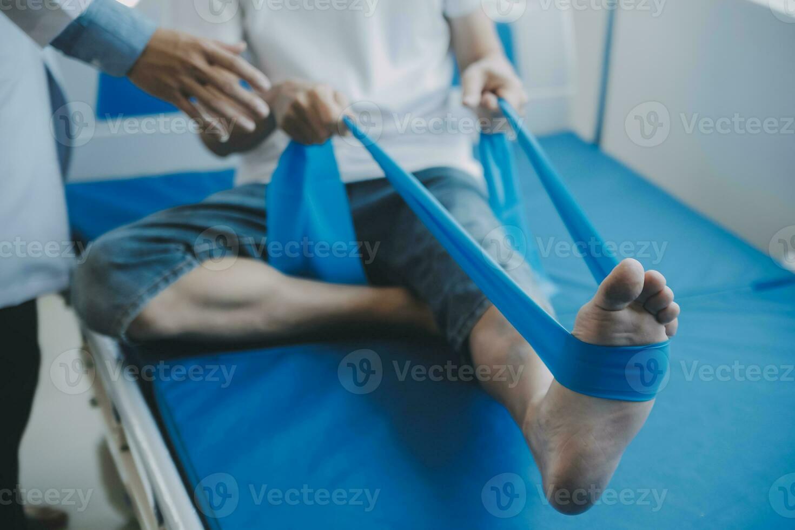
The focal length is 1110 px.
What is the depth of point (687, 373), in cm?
135.4
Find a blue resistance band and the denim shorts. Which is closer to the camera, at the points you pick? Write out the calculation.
Blue resistance band: pixel (473, 260), depth: about 117.2 cm
Denim shorts: pixel (244, 222), depth: about 147.3 cm
Depths: 117.2 < 147.3
Closer: blue resistance band
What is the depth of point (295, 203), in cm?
142.1
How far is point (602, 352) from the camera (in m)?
1.052
